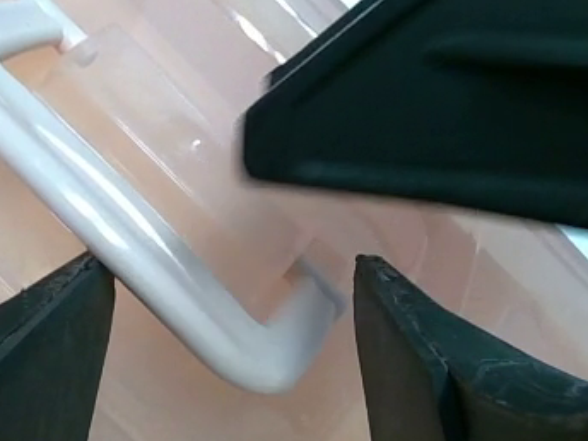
L/R offset to the white lid handle located at (x=260, y=358): 0.7 cm right.
